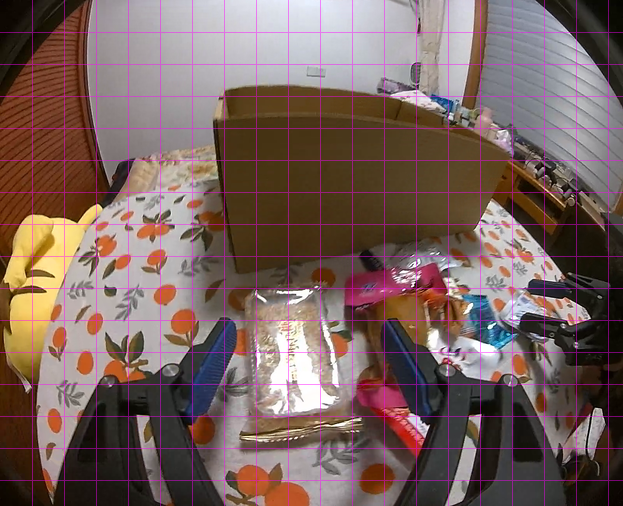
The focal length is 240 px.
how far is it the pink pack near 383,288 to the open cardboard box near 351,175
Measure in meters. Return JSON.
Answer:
{"estimate_m": 0.089}
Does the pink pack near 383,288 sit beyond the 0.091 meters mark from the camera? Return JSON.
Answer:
{"estimate": true}
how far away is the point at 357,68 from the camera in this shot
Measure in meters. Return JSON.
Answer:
{"estimate_m": 1.617}
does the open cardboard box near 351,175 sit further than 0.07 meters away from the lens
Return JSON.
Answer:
{"estimate": true}
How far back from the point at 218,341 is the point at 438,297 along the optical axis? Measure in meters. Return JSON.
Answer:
{"estimate_m": 0.060}
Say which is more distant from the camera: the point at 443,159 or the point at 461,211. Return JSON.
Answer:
{"estimate": "point at 461,211"}
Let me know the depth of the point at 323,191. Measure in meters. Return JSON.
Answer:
{"estimate_m": 0.157}
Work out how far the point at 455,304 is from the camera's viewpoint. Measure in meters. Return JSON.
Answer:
{"estimate_m": 0.146}
